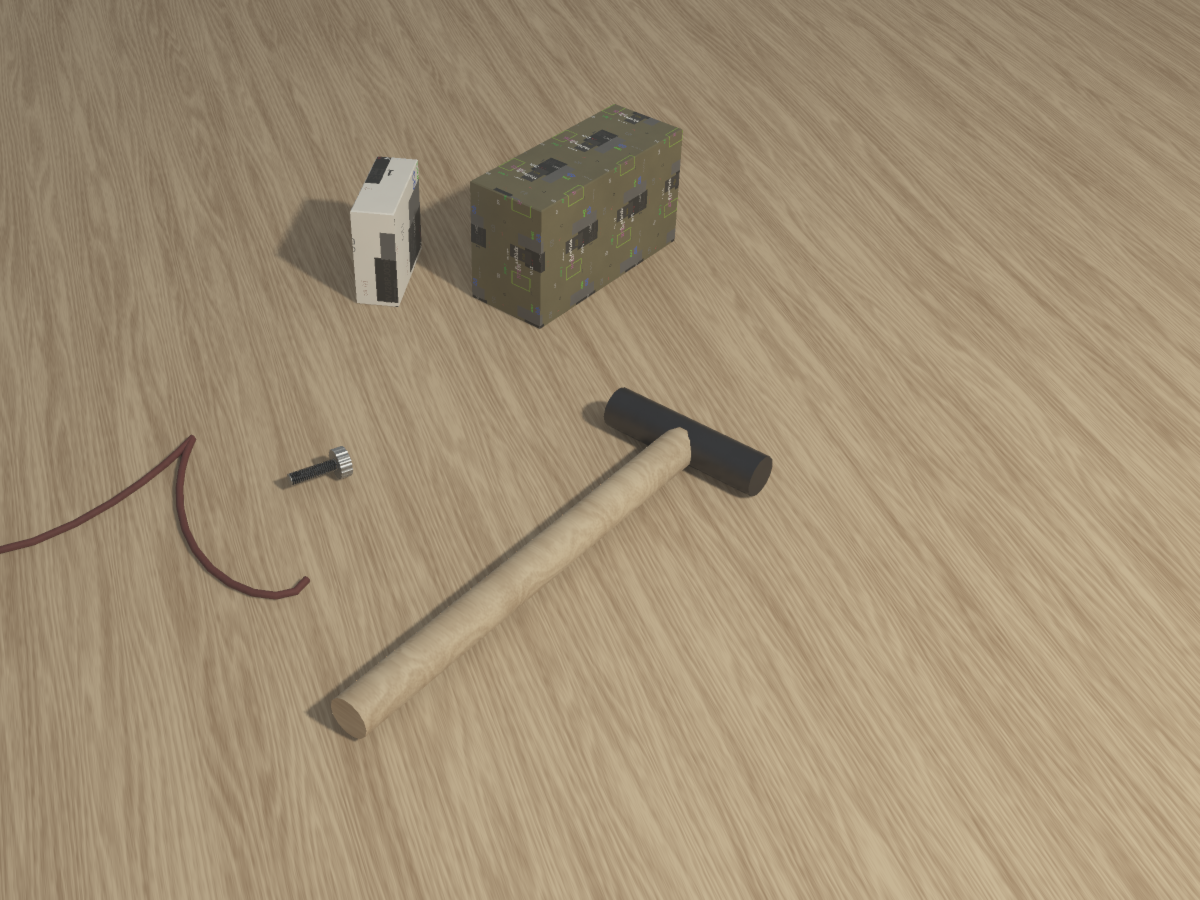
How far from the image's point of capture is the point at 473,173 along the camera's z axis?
1.24 m

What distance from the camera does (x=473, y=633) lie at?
80.3 centimetres

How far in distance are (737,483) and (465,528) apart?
0.545 ft

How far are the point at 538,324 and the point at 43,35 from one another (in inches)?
26.29

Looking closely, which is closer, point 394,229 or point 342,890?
point 342,890

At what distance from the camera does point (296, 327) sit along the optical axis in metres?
1.05

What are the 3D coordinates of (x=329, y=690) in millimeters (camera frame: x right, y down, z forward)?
(-141, 125, 791)

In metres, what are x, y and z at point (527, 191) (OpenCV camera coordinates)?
(-0.049, -0.174, 1.023)

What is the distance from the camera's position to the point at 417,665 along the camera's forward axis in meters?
0.78

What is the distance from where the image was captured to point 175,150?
124.9 centimetres

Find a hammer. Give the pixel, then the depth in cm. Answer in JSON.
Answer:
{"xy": [553, 551], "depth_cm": 84.7}

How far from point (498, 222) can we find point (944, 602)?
0.40m

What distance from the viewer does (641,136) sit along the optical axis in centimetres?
109.2

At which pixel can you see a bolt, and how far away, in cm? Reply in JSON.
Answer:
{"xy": [334, 465], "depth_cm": 91.9}

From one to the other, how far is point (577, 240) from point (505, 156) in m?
0.24

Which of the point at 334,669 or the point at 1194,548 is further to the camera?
the point at 1194,548

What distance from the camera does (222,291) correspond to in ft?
3.56

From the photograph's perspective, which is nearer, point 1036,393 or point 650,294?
point 1036,393

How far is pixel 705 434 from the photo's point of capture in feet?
3.05
